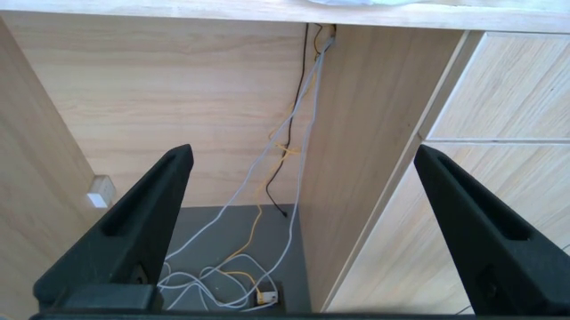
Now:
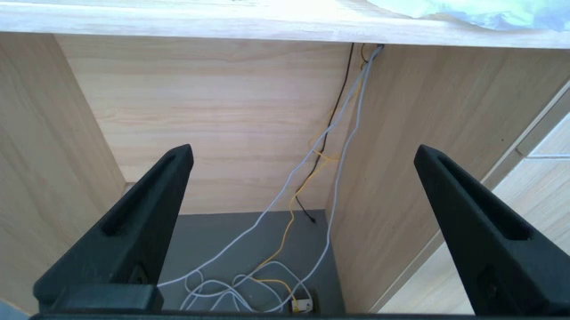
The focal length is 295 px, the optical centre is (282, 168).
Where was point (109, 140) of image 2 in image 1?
[74, 131]
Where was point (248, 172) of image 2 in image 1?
[216, 165]
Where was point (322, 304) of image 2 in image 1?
[287, 296]
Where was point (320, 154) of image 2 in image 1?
[283, 147]
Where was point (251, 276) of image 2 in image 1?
[218, 269]
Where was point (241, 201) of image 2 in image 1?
[213, 194]
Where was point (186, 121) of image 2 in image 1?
[148, 113]
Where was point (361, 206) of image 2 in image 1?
[319, 199]
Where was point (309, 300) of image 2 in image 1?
[275, 293]
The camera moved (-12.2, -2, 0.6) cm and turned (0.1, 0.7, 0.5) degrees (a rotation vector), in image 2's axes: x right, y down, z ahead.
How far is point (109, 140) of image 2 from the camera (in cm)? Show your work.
Match in image 1: (74, 131)
Lens distortion: small
Corrected for the turn = (74, 131) rotated by (-0.1, -0.7, -0.5) degrees = (68, 133)
Shift in x = 68 - 109 = -41 px
Pixels from centre = 68 - 282 = -214 px
Depth = (focal length * move right - pixels from centre * move ahead) / shift = (295 * (-12.2) - (-214) * 0.6) / (-41) = (-3599 - (-128.4)) / (-41) = -3470.6 / (-41) = 84.6 cm
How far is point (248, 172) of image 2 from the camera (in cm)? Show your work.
Match in image 1: (216, 165)
Lens distortion: small
Corrected for the turn = (216, 165) rotated by (-0.1, -0.7, -0.5) degrees = (212, 166)
Shift in x = 212 - 248 = -36 px
Pixels from centre = 212 - 282 = -70 px
Depth = (focal length * move right - pixels from centre * move ahead) / shift = (295 * (-12.2) - (-70) * 0.6) / (-36) = (-3599 - (-42)) / (-36) = -3557 / (-36) = 98.8 cm
